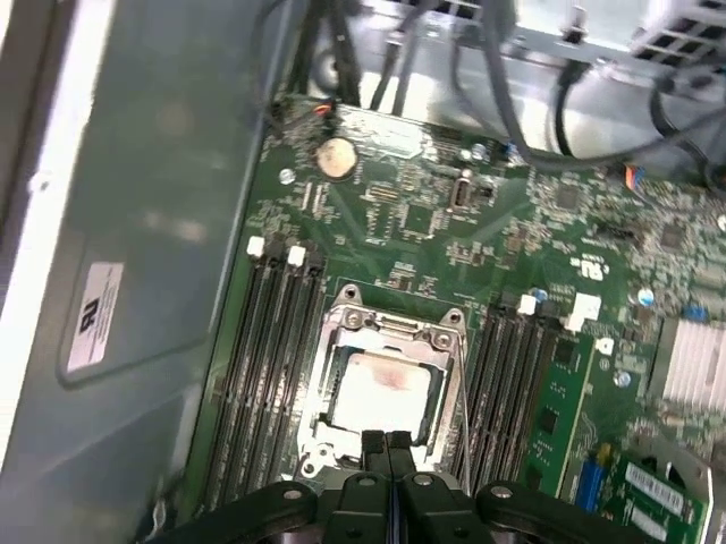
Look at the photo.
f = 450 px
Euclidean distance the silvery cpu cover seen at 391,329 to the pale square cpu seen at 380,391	32 mm
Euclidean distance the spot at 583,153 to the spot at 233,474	255 mm
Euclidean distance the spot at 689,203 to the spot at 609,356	91 mm
